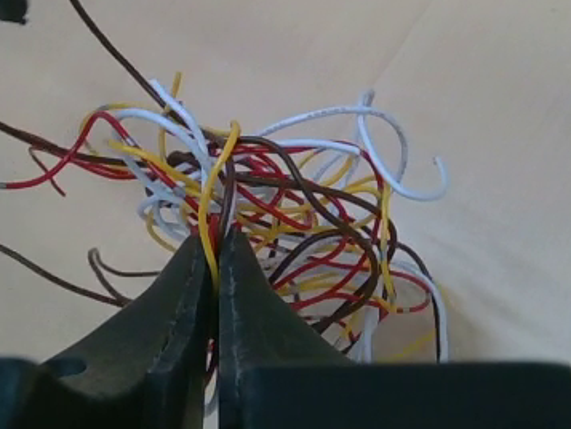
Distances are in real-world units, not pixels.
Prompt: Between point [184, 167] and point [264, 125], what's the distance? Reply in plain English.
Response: About 12.8 cm, straight-line.

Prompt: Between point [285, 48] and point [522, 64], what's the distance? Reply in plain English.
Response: About 10.6 cm, straight-line.

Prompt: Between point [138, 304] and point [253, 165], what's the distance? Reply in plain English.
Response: About 7.6 cm, straight-line.

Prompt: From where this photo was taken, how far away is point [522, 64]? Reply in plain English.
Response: I'd say 23.7 cm.

